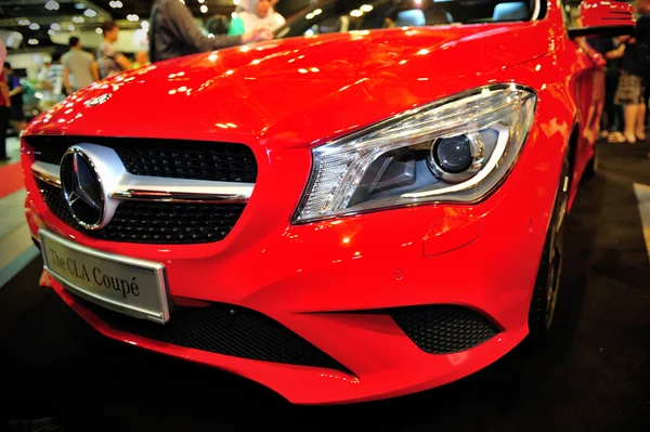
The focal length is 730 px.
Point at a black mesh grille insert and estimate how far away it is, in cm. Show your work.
Position in the image: (224, 334)
Endpoints: (79, 301), (350, 372)
Size in the image = √((350 − 79)² + (372 − 301)²) = 280 px
True size ≈ 70.5 cm
Distance = focal length × true size ÷ size in the image = 730 × 70.5 ÷ 280 = 183.8 cm
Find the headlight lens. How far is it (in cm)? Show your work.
Position in the image: (421, 156)
Endpoints: (302, 197), (532, 117)
Size in the image = √((532 − 302)² + (197 − 117)²) = 244 px
True size ≈ 57.9 cm
Distance = focal length × true size ÷ size in the image = 730 × 57.9 ÷ 244 = 173.2 cm
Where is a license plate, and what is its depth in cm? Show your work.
Position in the image: (107, 278)
Endpoints: (41, 248), (167, 304)
Size in the image = √((167 − 41)² + (304 − 248)²) = 138 px
True size ≈ 36.1 cm
Distance = focal length × true size ÷ size in the image = 730 × 36.1 ÷ 138 = 191.0 cm
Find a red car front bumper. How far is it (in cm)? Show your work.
Position in the image: (356, 277)
Endpoints: (44, 282), (538, 260)
Size in the image = √((538 − 44)² + (282 − 260)²) = 494 px
True size ≈ 115.4 cm
Distance = focal length × true size ÷ size in the image = 730 × 115.4 ÷ 494 = 170.5 cm
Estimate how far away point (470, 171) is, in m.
1.733
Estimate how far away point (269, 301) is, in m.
1.686
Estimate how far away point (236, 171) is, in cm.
176.0
